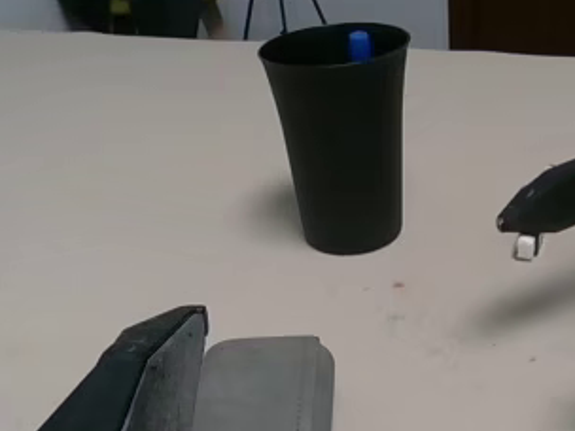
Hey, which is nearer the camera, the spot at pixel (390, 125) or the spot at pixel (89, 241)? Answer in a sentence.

Between the spot at pixel (390, 125) and the spot at pixel (89, 241), the one more in the foreground is the spot at pixel (390, 125).

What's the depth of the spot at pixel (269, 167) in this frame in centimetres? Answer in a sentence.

Along the camera's viewing axis, the spot at pixel (269, 167) is 54.7 centimetres out.

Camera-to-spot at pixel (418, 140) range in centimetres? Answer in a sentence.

Looking through the camera, the spot at pixel (418, 140) is about 55.9 centimetres away.

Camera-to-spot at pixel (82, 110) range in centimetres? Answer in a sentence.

The estimated depth of the spot at pixel (82, 110) from the camera is 71.8 centimetres.

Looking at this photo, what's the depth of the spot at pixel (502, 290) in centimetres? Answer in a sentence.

The range from the camera to the spot at pixel (502, 290) is 37.4 centimetres.

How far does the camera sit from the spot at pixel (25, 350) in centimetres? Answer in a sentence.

The estimated depth of the spot at pixel (25, 350) from the camera is 38.3 centimetres.

